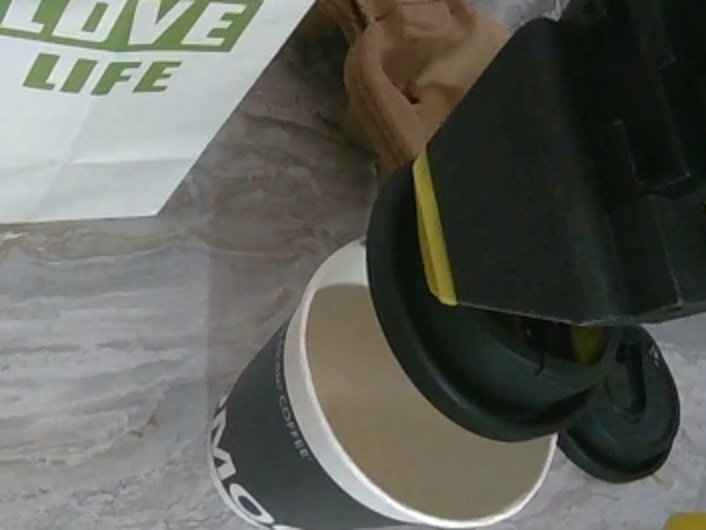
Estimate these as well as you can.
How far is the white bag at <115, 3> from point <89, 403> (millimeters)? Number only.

151

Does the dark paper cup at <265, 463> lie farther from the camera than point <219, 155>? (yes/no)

no

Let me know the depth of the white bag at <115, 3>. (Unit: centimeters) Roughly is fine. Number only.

20

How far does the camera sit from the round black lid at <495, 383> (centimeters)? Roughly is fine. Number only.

21

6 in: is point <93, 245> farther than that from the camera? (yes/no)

yes

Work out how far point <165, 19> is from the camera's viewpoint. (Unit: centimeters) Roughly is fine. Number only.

21

